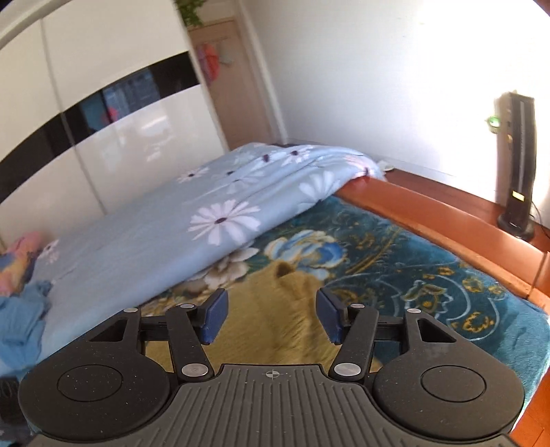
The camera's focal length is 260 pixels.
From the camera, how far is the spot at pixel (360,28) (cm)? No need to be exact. I'd estimate 131 centimeters.
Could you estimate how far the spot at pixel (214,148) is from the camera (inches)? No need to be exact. Around 72 inches.
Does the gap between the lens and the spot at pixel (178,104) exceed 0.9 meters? yes
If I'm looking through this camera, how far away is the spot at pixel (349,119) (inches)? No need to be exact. Its depth is about 81 inches.
